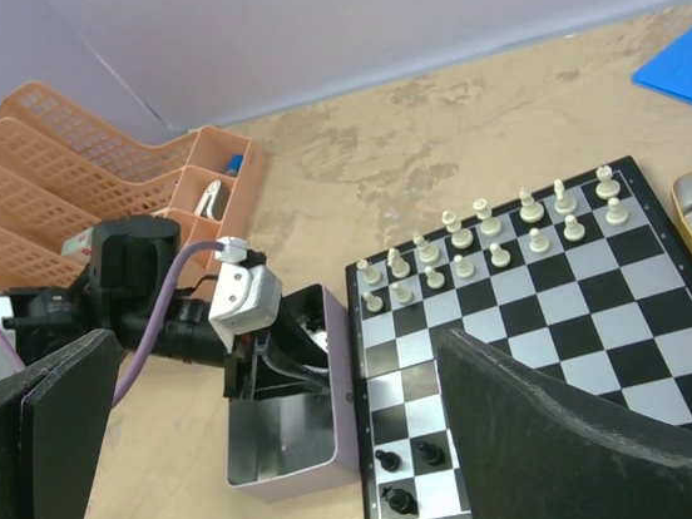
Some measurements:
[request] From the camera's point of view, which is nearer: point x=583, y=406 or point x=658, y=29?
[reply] Point x=583, y=406
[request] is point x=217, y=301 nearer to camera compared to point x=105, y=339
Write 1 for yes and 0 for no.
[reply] 0
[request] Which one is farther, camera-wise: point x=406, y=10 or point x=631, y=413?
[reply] Point x=406, y=10
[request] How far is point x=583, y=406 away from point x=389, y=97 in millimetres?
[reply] 715 mm
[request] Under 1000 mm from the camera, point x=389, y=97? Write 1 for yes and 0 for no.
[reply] 1
